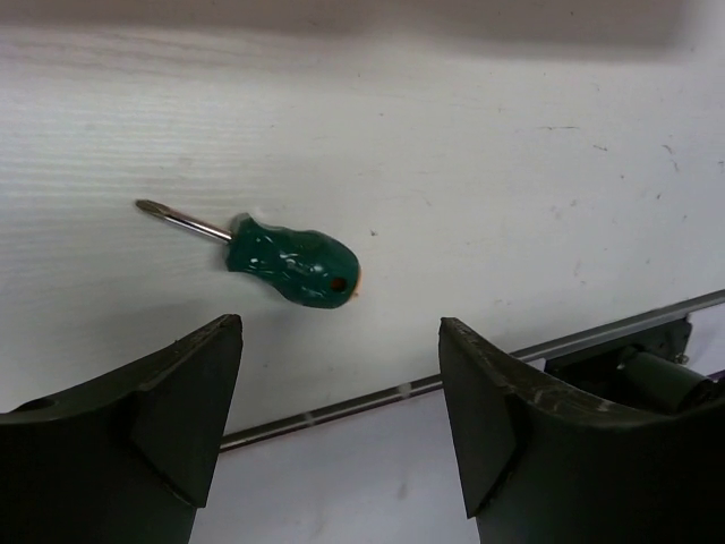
Q1. Is the point at (235, 43) more remote from the camera than the point at (107, 453)?
A1. yes

Q2. What is the distance between the point at (107, 453) and the point at (257, 75), measured point to point? Roughly is fine. Say it as you would aloud.
A2. sixteen centimetres

Q3. Please give distance of the point at (263, 433) from the point at (509, 445). Roughly is fine. Say it as you would aloud.
A3. nineteen centimetres

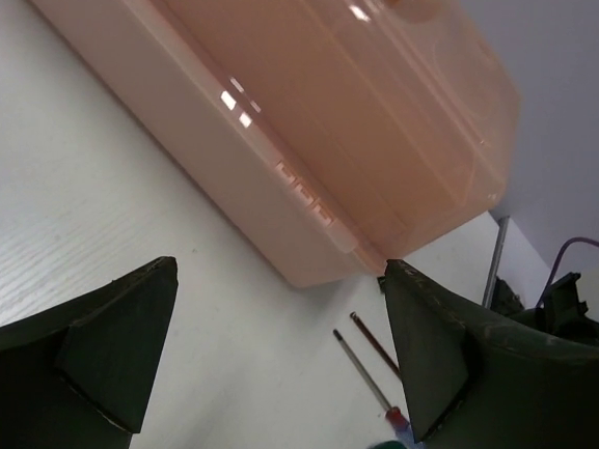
Q4. Is the point at (389, 90) more remote from the camera than the point at (514, 96)?
A4. no

Q5. What is the distance between the point at (261, 54) and the point at (328, 108), measured point to point? Roughly is fine. Say it as you would aloud.
A5. five centimetres

Q6. Please give distance of the point at (312, 177) from the point at (375, 127). Roughly is fine. Say it as you would aloud.
A6. six centimetres

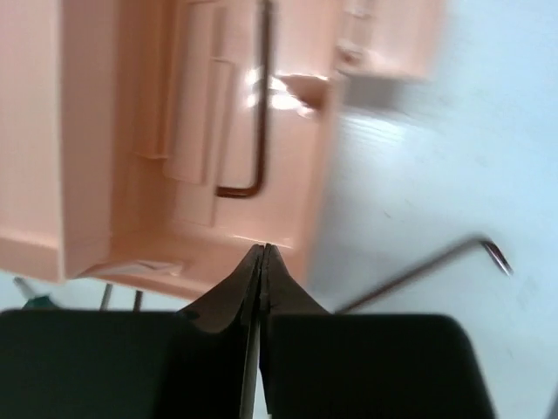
Q7. Is the point at (372, 291) more remote from the camera than the point at (476, 406)?
A7. yes

Q8. What is the distance between the point at (476, 406) and the point at (268, 292), measured point to point? Roughly is fine. Say it as you would aloud.
A8. seven centimetres

Q9. Please give distance of the point at (372, 291) from the point at (288, 379). Roughly is fine. Say it as you would aloud.
A9. thirty-two centimetres

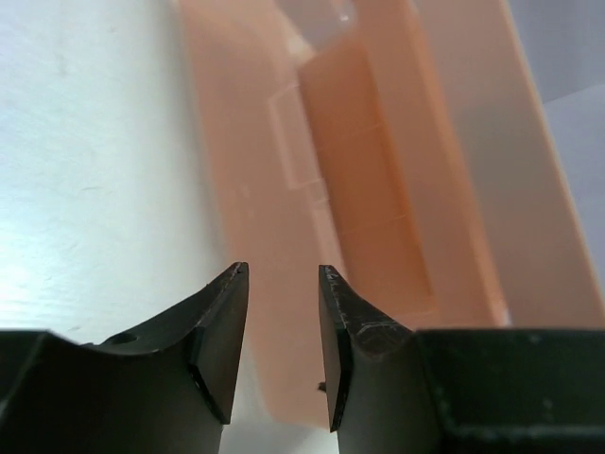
Q10. Is the point at (192, 55) more remote from the camera than the point at (536, 249)?
A10. yes

Q11. What is the distance between the point at (536, 249) and the point at (592, 233), measured point to point? Roughly is fine. Say it as you would aloud.
A11. sixty-six centimetres

Q12. Please give distance of the point at (597, 248) from the point at (296, 427). Roughly is fine. Say it as you would aloud.
A12. sixty-eight centimetres

